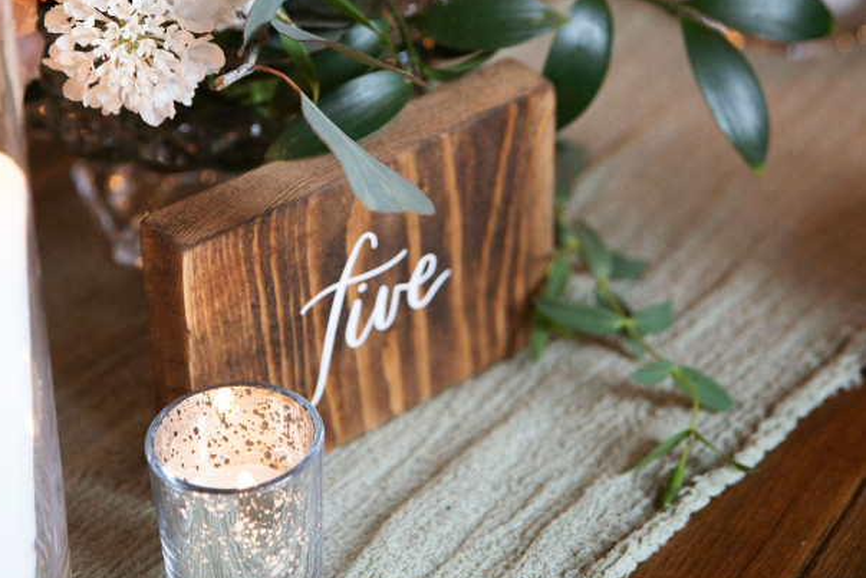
gripper aperture needed for the green foliage sprig seen at (622,334), in metres?
~0.049 m
From where this photo was taken, how far away is the mercury glass votive holder seen at (240,511), in metres?
~0.633 m
Estimate how far from the lens the green foliage sprig seen at (622,334) is. (Unit: metres)
~0.749 m
